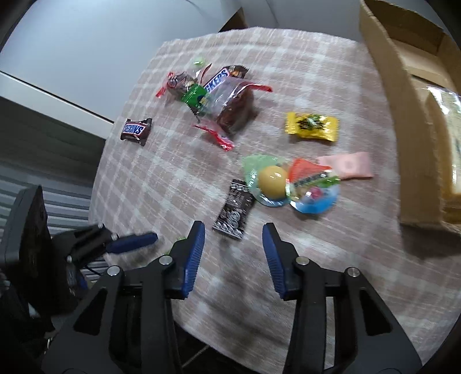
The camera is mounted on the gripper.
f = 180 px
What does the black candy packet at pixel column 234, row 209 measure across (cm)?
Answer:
2.4 centimetres
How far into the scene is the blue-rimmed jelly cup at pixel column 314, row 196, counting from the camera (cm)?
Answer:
11.8 centimetres
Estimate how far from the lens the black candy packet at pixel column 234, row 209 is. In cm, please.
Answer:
15.5 centimetres
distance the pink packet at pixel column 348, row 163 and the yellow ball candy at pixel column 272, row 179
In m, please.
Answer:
0.067 metres
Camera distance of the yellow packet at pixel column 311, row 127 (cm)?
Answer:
13.5 centimetres
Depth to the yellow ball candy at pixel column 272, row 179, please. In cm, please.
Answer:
13.6 centimetres
